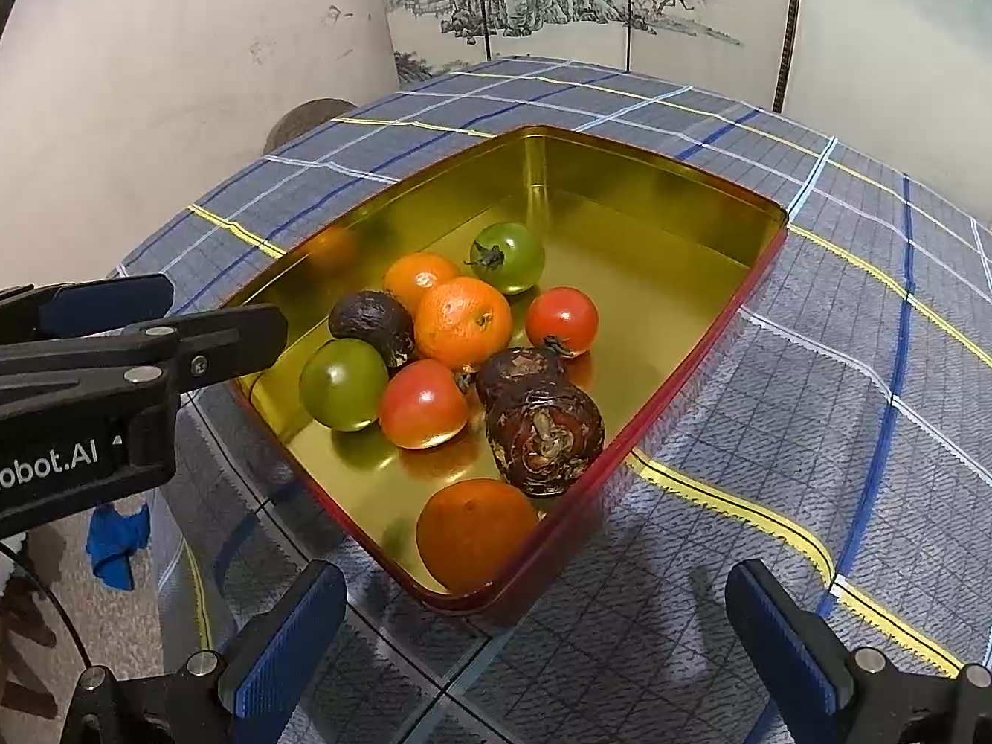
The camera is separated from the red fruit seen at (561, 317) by 18.0 centimeters.
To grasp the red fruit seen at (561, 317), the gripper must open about 2.9 centimeters.
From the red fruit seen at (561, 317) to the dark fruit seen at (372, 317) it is 7.7 centimeters.
